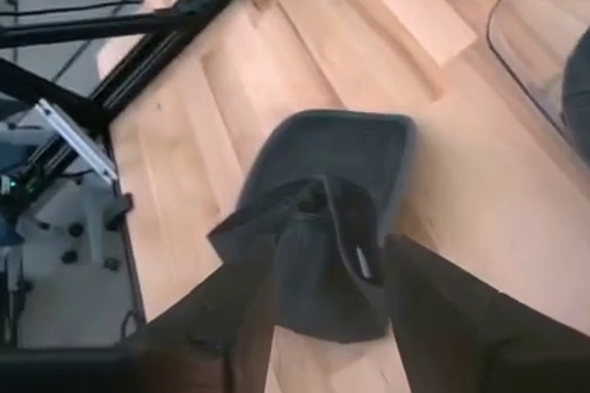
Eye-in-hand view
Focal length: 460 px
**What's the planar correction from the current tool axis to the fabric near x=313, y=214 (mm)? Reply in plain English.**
In the gripper frame, pointing the fingers straight at the fabric near x=313, y=214 calls for a shift of 10 mm to the right and 116 mm down.

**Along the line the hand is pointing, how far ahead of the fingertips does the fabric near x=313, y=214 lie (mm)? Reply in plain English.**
The gripper's remaining advance to be level with the fabric near x=313, y=214 is 270 mm.

